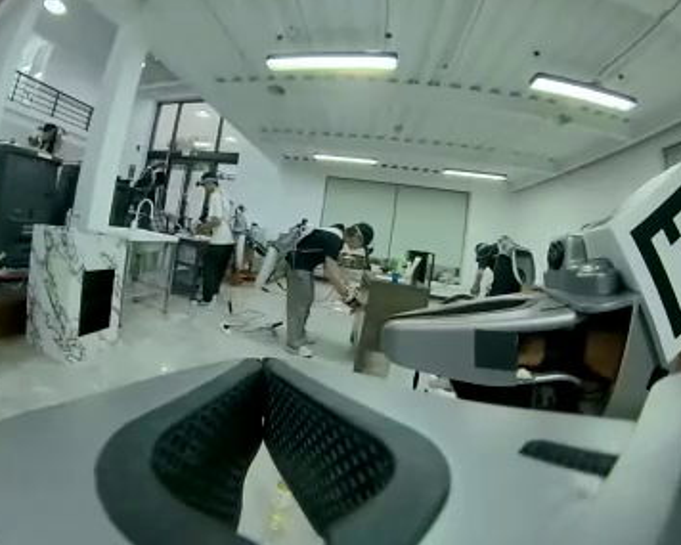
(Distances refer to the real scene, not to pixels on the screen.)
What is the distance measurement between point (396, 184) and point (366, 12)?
3.305m

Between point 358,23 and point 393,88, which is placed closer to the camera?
point 358,23

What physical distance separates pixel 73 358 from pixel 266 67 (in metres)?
3.394

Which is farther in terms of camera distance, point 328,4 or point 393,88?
point 393,88

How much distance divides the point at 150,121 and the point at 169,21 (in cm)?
252.1

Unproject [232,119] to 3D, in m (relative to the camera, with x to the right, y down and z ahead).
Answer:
(-1.524, -2.265, 3.699)

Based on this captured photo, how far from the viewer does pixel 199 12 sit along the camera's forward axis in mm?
1734

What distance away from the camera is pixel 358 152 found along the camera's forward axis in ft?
14.958

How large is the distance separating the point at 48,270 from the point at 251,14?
2612mm

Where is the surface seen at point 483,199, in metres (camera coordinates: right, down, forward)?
(2.691, -1.256, 5.331)

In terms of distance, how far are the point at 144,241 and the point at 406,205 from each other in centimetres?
424.9

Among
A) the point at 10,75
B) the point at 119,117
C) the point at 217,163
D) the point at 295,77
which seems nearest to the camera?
the point at 10,75

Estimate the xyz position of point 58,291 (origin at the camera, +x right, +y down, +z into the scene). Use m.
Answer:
(-1.560, 0.184, 1.173)

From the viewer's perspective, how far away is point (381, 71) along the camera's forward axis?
9.310 feet

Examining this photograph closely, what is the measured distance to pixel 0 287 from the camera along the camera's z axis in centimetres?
112.8

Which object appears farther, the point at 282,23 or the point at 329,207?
the point at 329,207

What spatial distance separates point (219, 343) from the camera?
2305 mm

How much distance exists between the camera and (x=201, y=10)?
5.627 ft

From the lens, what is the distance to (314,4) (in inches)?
70.68

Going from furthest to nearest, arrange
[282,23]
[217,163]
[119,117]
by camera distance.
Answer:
[217,163]
[282,23]
[119,117]

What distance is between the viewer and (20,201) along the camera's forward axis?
47.32 inches

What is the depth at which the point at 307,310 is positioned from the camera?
2561mm

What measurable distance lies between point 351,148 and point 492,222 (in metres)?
3.005
